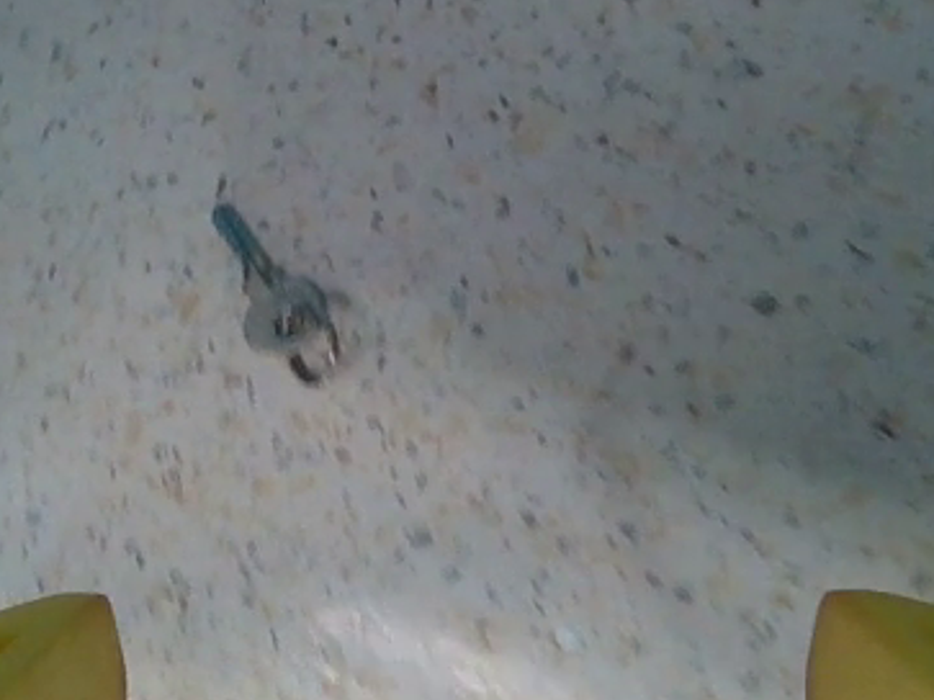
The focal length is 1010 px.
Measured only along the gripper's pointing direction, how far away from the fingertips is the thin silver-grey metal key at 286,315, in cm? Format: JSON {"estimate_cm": 9.8}
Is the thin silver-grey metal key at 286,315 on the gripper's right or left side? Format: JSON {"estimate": "left"}
